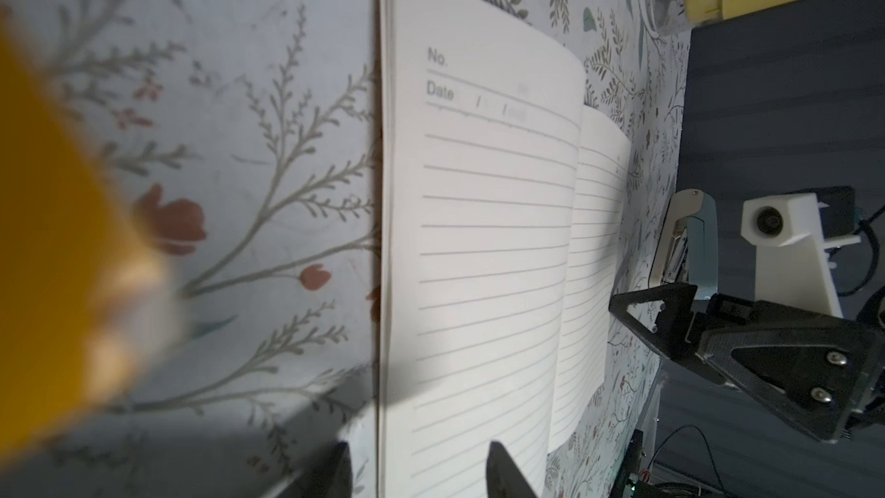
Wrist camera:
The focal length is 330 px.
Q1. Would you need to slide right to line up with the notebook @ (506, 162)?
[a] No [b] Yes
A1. b

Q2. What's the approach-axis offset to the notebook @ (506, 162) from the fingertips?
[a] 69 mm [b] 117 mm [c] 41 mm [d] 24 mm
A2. a

